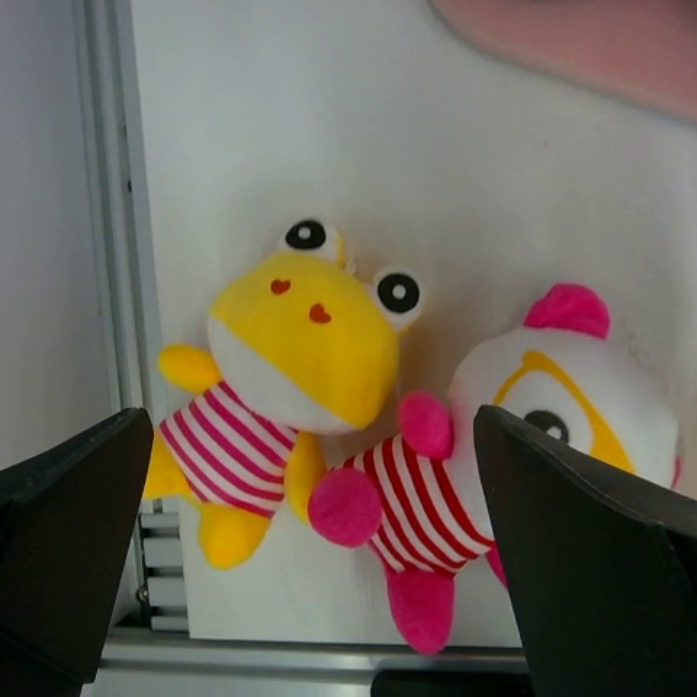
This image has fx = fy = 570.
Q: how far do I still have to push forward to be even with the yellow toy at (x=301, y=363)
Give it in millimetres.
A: 101 millimetres
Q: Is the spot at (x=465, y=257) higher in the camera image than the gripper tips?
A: Yes
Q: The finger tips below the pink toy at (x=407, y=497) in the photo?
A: No
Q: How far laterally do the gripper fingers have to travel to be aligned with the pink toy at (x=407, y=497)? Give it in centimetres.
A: Right by 5.0 centimetres
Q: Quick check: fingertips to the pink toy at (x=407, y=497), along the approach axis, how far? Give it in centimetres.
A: 4.8 centimetres
